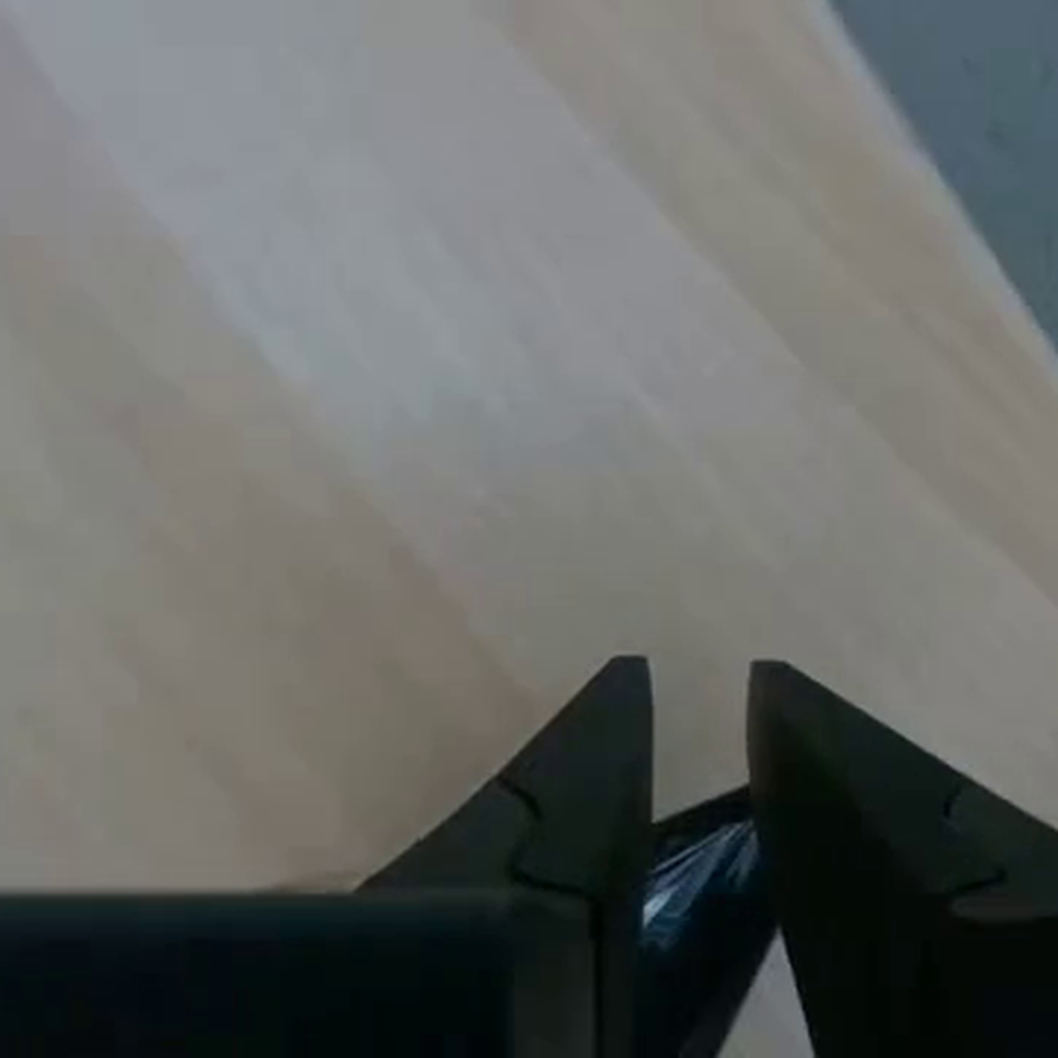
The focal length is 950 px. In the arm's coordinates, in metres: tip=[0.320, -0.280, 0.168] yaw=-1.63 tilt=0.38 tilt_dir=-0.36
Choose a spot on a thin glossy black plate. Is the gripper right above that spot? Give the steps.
Thin glossy black plate: at (680, 853)
Where the gripper would land: (667, 667)
Error right in the picture ≈ 0.000 m
Error up in the picture ≈ -0.023 m
Picture right, in the arm's axes = (cos(yaw), sin(yaw)) = (cos(-1.63), sin(-1.63)) = (-0.059, -0.998)
Picture up, in the arm's axes = (-sin(yaw), cos(yaw)) = (0.998, -0.059)
Move = error right · picture right + error up · picture up = 0.000 · (-0.059, -0.998) + (-0.023) · (0.998, -0.059) = (-0.023, 0.001) m
New position = tip + move = (0.320, -0.280) + (-0.023, 0.001) = (0.297, -0.279) m
Length of the move = √((-0.023)² + 0.001²) = 0.023 m
Lined up (within 0.02 m)? 0.023 ≥ 0.02, so no
